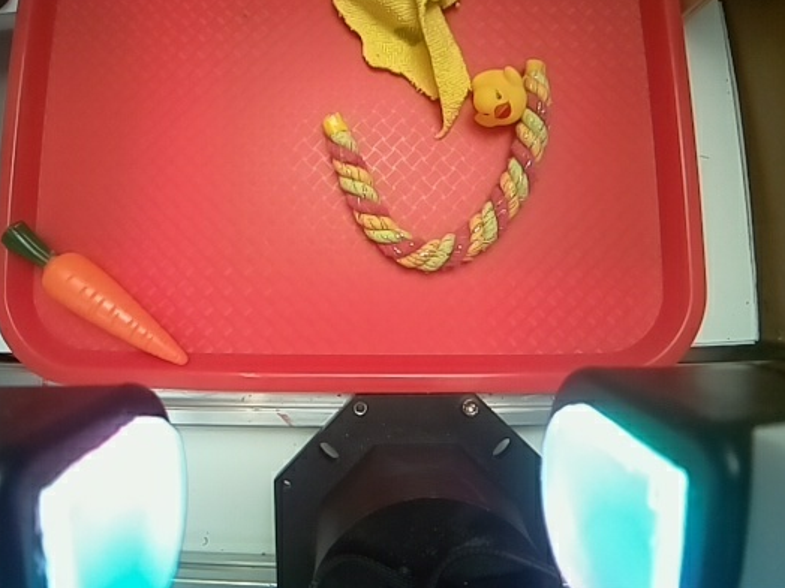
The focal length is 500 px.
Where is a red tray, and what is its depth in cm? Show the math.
Pixel: (188, 96)
Edges: (3, 142), (692, 142)
Span in the image = 692 - 3 = 689 px
Actual span ~ 42.1 cm
Distance from the camera = focal length * actual span / span in the image = 500 * 42.1 / 689 = 30.6 cm
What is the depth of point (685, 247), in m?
0.28
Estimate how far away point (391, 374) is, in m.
0.27
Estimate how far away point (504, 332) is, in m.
0.29
